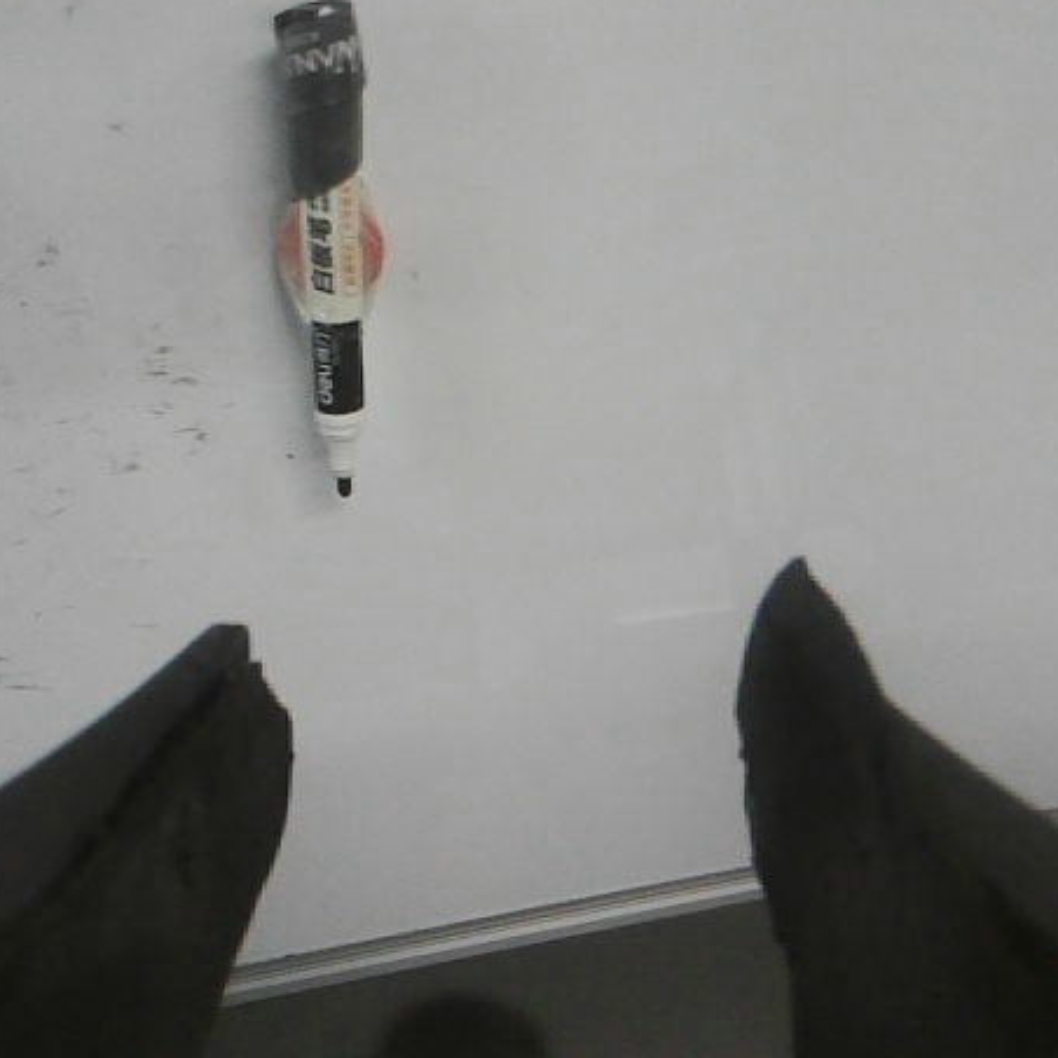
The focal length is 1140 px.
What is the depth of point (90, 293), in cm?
32.8
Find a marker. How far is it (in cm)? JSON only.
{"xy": [326, 239], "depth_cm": 30.7}
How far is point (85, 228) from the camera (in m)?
0.320
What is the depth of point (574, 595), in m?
0.395
